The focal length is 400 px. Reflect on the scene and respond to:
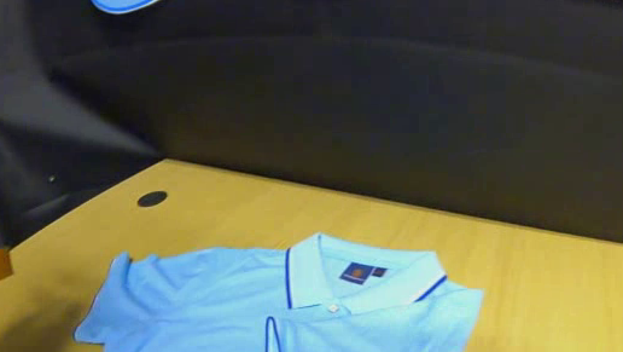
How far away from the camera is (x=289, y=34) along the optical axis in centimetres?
41.2

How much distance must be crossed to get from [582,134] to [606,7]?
150 millimetres

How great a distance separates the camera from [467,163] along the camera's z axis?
410 millimetres

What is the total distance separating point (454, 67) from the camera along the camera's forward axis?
1.131ft

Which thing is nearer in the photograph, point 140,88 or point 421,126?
point 421,126

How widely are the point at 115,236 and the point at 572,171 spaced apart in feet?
1.99

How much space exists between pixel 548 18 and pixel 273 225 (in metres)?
0.41

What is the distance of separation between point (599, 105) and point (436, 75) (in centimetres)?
16.5

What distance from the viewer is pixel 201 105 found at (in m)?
0.57

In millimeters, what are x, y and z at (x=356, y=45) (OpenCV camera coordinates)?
(39, -154, 382)

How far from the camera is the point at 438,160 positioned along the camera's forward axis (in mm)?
427

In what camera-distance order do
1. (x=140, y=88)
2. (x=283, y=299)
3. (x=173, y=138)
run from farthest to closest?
(x=173, y=138) → (x=140, y=88) → (x=283, y=299)

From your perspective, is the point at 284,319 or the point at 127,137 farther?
the point at 127,137

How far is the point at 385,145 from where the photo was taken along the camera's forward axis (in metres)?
0.45

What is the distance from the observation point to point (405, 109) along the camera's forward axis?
0.41 metres

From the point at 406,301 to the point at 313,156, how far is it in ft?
0.88

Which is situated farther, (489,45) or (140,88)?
(140,88)

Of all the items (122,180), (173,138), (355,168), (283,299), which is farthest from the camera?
(122,180)

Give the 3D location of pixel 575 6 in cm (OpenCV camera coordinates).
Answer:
(20.9, -17.7, 24.8)

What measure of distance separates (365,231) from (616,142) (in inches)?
12.17

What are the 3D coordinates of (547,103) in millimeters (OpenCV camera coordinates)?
(219, -85, 315)

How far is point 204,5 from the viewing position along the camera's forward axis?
0.44m

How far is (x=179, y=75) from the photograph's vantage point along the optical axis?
0.54 m
